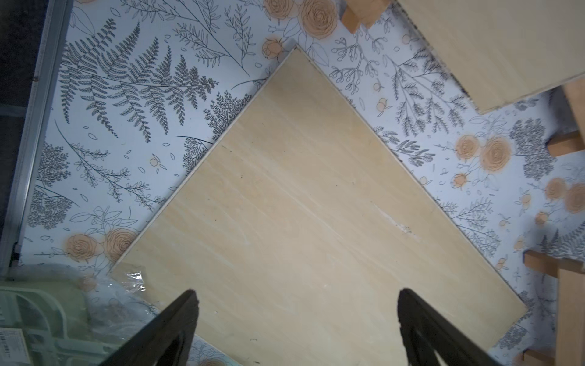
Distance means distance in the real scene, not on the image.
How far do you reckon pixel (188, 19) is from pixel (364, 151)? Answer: 21.5 cm
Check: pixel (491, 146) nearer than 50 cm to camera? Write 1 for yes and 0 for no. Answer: 1
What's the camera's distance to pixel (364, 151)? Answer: 22.9 cm
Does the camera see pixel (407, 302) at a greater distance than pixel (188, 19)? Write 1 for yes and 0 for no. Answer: 0
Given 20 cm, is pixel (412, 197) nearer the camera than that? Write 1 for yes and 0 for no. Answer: 0
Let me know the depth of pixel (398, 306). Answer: 9.1 cm
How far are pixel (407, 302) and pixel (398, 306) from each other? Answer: 0.9 cm
